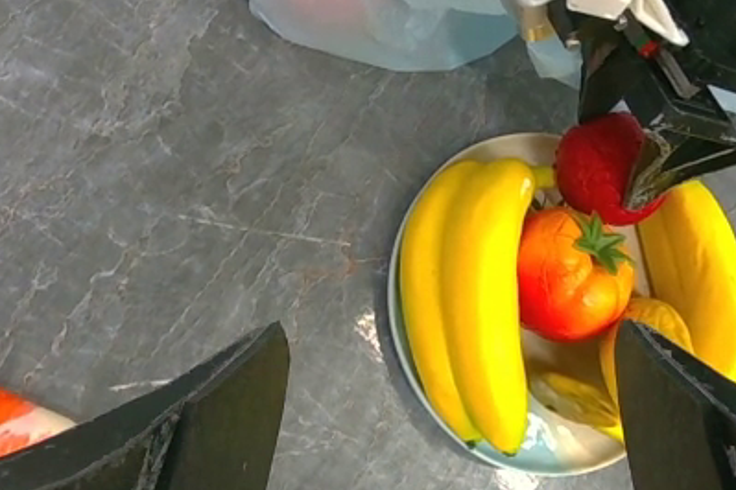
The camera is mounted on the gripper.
1. To have a horizontal scan of the image reach the yellow fruit seen at <419, 260> before the red fruit seen at <600, 150>, should it begin at the left or right edge?
Left.
2. If I want to set a napkin beside the yellow fruit seen at <419, 260> on the side away from the red fruit seen at <600, 150>, which side of the yellow fruit seen at <419, 260> is that in the image, right or left?
Left.
3. Suppose a robot drags the small plate seen at <559, 448> a little to the right. Relative to the image, is that away from the centre or toward the centre?
Away from the centre.
4. Suppose you stand behind the camera facing the same way. Which shoulder, right or left, is the small plate seen at <559, 448> closer to?
Right.
